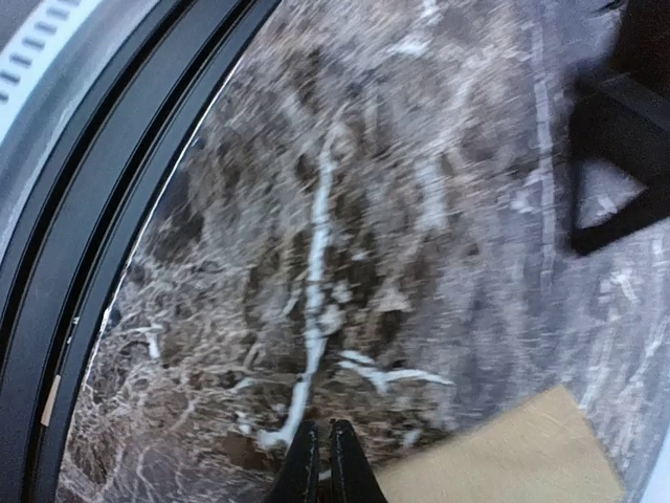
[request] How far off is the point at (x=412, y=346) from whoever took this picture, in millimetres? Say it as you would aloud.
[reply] one hundred eighty-two millimetres
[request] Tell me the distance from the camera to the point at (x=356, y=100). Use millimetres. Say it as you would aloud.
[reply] one hundred eighty millimetres
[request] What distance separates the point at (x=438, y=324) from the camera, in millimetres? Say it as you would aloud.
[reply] one hundred eighty-seven millimetres
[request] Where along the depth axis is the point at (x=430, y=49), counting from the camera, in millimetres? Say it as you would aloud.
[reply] two hundred millimetres
